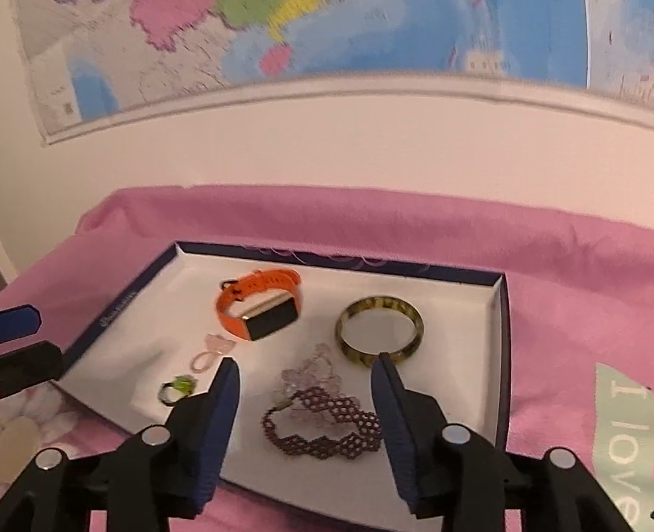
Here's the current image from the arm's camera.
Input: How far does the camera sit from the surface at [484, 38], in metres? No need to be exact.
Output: I'd say 0.24 m.
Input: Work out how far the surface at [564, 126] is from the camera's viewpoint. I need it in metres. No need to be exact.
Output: Its depth is about 0.25 m.
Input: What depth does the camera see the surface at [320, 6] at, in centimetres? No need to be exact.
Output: 26 cm or so.
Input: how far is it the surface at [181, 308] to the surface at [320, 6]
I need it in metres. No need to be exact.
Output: It's about 0.29 m.
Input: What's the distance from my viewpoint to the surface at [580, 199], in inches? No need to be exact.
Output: 11 in from the camera.
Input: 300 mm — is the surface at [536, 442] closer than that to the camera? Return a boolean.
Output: true
